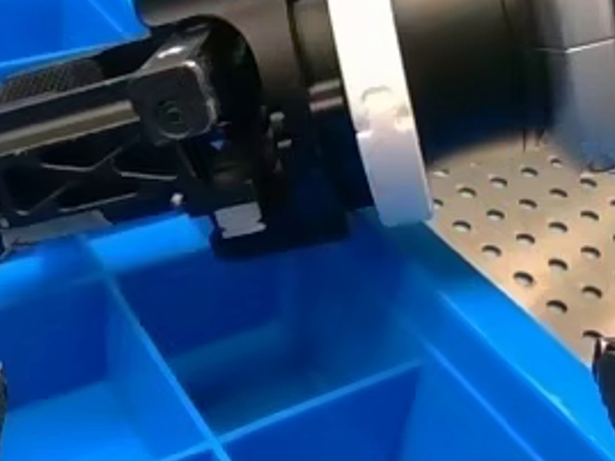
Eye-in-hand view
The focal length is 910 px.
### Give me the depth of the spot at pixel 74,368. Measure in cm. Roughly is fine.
approx. 22 cm

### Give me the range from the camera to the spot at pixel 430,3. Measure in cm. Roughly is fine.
approx. 16 cm

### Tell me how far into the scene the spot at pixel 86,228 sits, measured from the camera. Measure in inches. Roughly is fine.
approx. 7 in

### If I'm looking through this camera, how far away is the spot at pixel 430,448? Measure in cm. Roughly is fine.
approx. 22 cm

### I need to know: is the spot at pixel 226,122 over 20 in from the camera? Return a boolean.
false

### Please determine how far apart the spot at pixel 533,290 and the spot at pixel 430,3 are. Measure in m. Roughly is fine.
approx. 0.22 m

